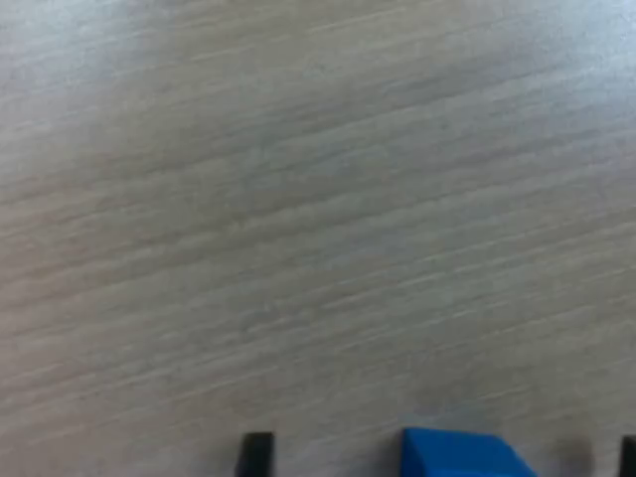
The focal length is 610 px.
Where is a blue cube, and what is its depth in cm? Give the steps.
Pixel: (431, 452)
Edges: (402, 452), (515, 452)
Size in the image = 515 - 402 = 113 px
Actual size ≈ 2.7 cm
Depth = focal length * actual size / size in the image = 610 * 2.7 / 113 = 14.6 cm
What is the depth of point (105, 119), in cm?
14.8
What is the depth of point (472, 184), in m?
0.154
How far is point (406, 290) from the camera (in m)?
0.155
